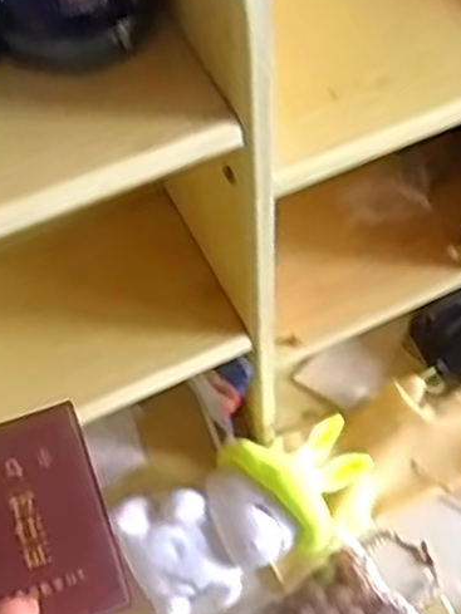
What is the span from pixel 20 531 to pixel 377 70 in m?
0.320

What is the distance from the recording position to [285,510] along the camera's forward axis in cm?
66.0

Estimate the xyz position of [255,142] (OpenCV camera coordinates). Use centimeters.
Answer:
(1.3, -8.1, 42.3)

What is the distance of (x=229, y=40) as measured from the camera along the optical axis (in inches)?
15.02

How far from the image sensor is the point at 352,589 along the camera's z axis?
2.229 ft

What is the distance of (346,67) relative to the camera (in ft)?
1.644

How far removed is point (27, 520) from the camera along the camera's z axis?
42.7 cm

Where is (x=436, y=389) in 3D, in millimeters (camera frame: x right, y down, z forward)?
(189, 75, 780)

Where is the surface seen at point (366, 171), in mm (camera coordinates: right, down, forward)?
(106, -105, 662)

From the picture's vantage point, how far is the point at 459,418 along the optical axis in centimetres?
75.2

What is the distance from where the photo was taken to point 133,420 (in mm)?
790

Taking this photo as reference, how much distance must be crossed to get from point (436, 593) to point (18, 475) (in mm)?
407

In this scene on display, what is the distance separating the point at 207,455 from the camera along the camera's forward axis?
76.7 centimetres

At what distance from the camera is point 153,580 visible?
26.50 inches

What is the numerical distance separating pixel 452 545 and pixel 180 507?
241mm
